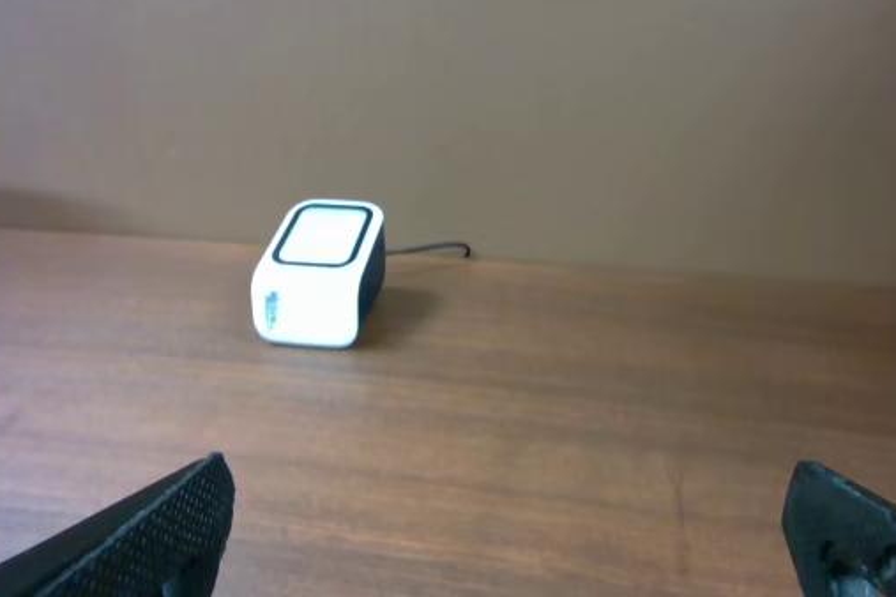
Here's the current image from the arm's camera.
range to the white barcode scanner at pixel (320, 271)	45.6 cm
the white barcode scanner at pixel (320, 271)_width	10.4 cm
